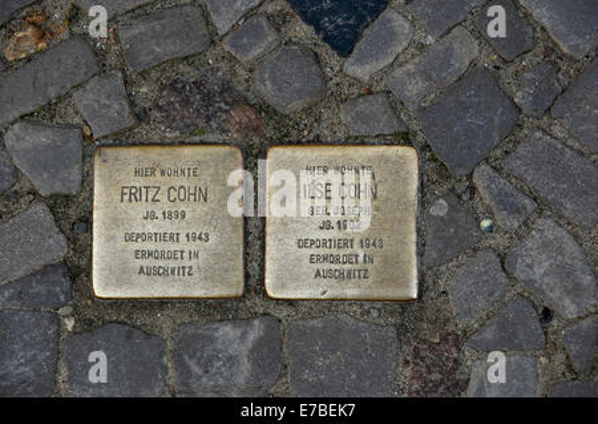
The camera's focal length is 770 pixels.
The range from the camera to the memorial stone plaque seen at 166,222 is 49.2 cm.
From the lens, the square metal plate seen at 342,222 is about 48.9 cm away.
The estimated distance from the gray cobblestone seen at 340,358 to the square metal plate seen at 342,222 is 8.8 cm.
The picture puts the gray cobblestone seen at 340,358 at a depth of 49.5 cm.
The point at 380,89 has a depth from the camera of 49.5 cm.
